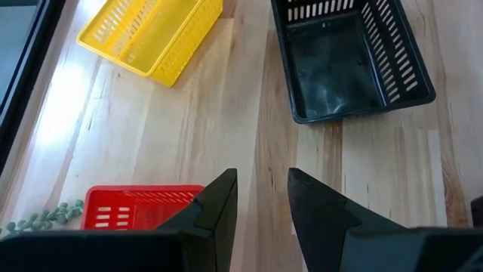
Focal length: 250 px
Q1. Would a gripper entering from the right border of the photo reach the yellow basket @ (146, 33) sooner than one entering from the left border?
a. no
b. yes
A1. a

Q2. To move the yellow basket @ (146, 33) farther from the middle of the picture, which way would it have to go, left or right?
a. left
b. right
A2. a

